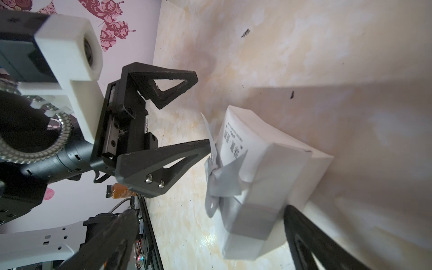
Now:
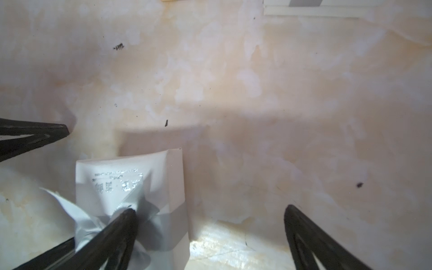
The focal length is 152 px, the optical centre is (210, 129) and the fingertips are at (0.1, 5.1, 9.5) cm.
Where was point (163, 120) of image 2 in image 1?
[288, 91]
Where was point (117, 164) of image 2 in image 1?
[238, 123]
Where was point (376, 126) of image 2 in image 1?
out of view
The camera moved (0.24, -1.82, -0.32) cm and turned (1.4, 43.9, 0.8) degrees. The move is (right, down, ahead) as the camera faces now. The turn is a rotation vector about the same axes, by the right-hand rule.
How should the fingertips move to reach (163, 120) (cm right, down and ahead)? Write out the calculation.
Match in image 1: (288, 91)
Lens distortion: small, but non-square pixels can throw off triangulation
Depth ≈ 14.3 cm
Right of the camera = (x − centre x) × depth ÷ focal length = (163 − 210) × 14.3 ÷ 152 = -4.4 cm
Down from the camera = (y − centre y) × depth ÷ focal length = (120 − 129) × 14.3 ÷ 152 = -0.8 cm
From the fingertips = (right, down, depth) − fingertips = (-4.4, -0.8, 14.3) − (0.1, 5.1, 9.5) = (-4.5, -5.9, 4.8) cm
Between the fingers? no
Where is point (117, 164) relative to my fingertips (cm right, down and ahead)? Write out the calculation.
Match in image 1: (238, 123)
Lens distortion: small, but non-square pixels can throw off triangulation
Depth ≈ 10.4 cm
Right of the camera ≈ -6.4 cm
Down from the camera ≈ 2.2 cm
From the fingertips = (right, down, depth) − fingertips = (-6.4, 2.2, 10.4) − (0.1, 5.1, 9.5) = (-6.5, -2.9, 0.9) cm
Between the fingers? no
